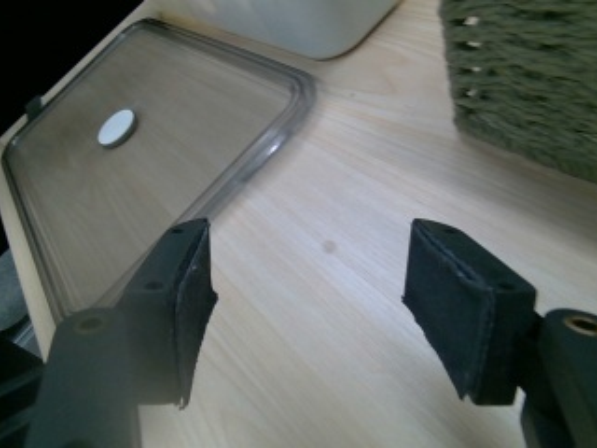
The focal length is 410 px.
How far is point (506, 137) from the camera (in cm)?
16.0
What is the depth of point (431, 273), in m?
0.088
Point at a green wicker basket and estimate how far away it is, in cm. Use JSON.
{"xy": [558, 64], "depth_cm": 12.1}
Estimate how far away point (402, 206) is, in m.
0.176
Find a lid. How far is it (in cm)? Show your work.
Location: (176, 112)
Endpoints: (34, 252), (243, 50)
Apparent span = sqrt((243 - 34)^2 + (252 - 50)^2) = 291 px
Actual span: about 20.3 cm
Depth = focal length * actual span / apparent span = 410 * 20.3 / 291 = 28.6 cm
